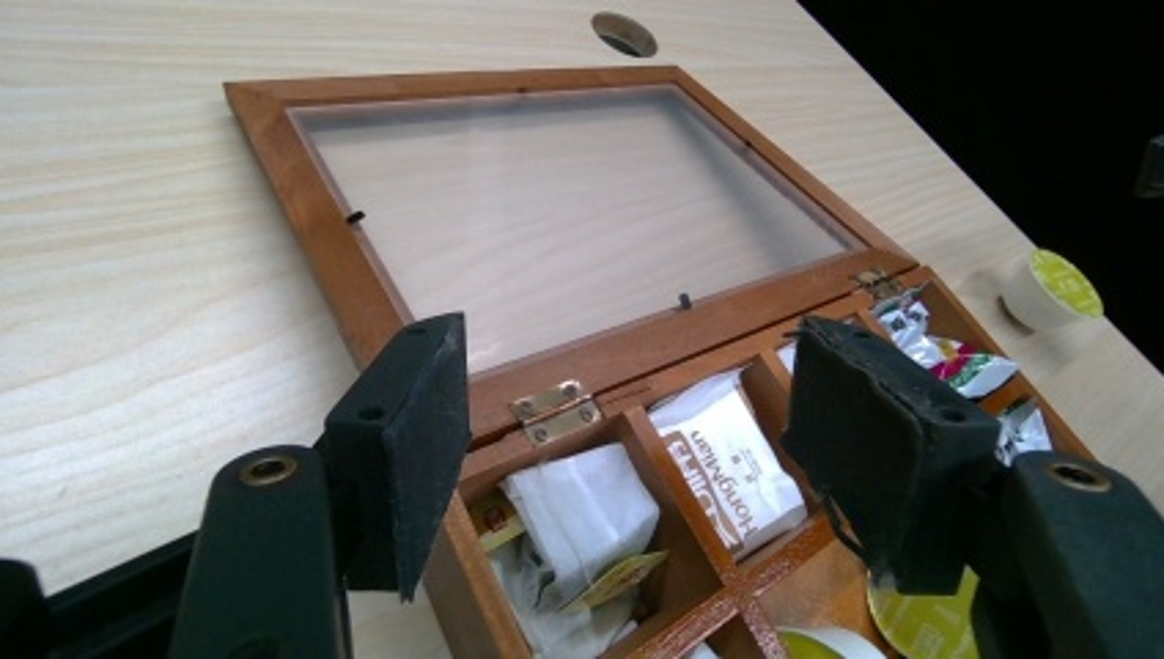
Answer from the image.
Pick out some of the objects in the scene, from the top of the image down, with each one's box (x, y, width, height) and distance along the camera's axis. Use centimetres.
- wooden tea box: [228, 66, 774, 590]; 29.3 cm
- white paper packet: [651, 368, 153, 192]; 20.9 cm
- white paper packet: [502, 442, 157, 170]; 16.4 cm

